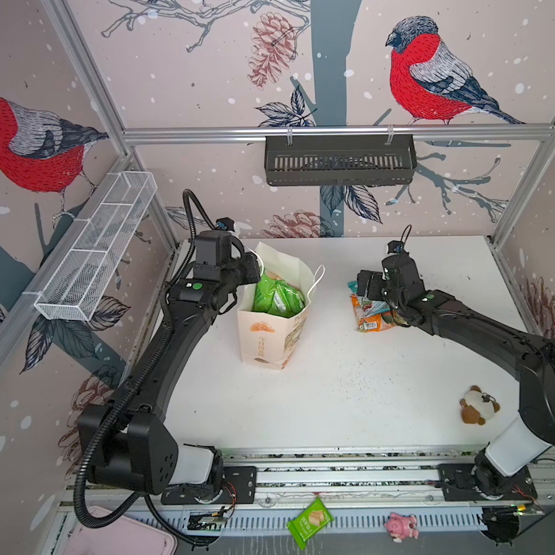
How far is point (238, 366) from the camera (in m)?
0.93
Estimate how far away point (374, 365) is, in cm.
92.8
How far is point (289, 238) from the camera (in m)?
1.26
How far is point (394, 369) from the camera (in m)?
0.93
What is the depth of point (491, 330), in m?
0.54
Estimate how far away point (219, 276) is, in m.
0.61
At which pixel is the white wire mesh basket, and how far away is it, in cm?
(131, 192), 93.4 cm
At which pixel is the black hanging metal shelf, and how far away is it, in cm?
(312, 162), 106.8 cm
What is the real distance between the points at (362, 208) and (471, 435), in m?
0.74
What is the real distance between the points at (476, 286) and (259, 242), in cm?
71.6
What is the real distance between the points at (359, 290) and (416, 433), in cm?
36.7
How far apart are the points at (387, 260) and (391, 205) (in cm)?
51.4
